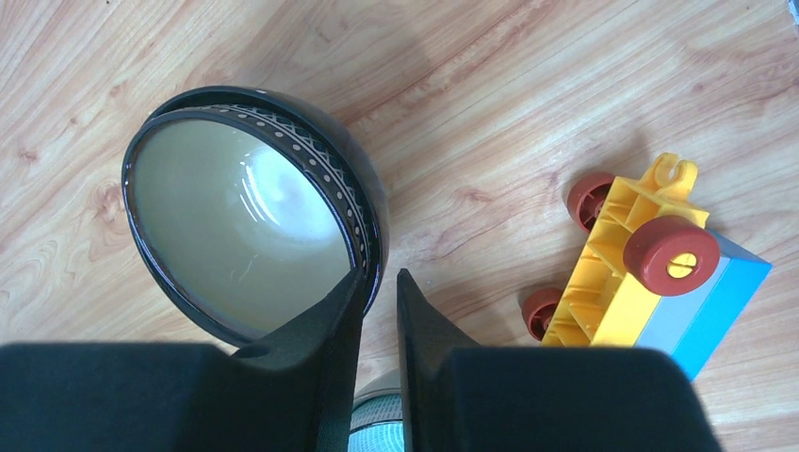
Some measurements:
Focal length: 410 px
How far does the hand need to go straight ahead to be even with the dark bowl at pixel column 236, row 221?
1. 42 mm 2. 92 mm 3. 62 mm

1. 42 mm

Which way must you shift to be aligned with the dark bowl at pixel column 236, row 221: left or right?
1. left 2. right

1. left

